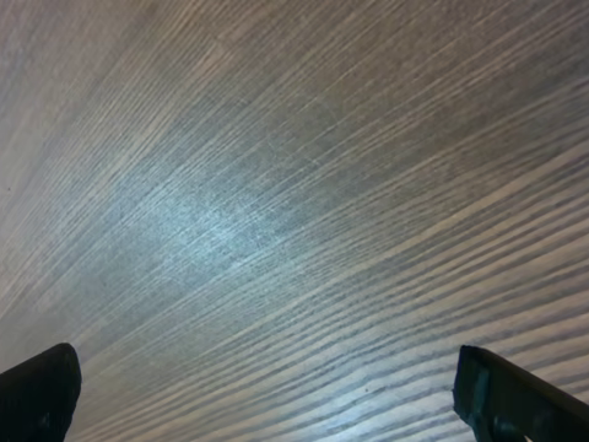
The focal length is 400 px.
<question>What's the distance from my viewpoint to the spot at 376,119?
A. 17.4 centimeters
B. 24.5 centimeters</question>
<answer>A</answer>
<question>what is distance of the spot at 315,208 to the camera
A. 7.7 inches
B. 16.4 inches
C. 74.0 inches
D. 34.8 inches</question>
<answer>A</answer>
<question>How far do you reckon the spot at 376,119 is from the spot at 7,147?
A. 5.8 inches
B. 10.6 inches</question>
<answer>B</answer>
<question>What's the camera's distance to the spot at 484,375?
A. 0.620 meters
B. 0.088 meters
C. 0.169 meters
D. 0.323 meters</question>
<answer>B</answer>
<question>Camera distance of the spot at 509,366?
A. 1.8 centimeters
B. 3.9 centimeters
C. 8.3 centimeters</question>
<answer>C</answer>
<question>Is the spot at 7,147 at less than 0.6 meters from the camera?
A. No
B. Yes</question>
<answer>B</answer>
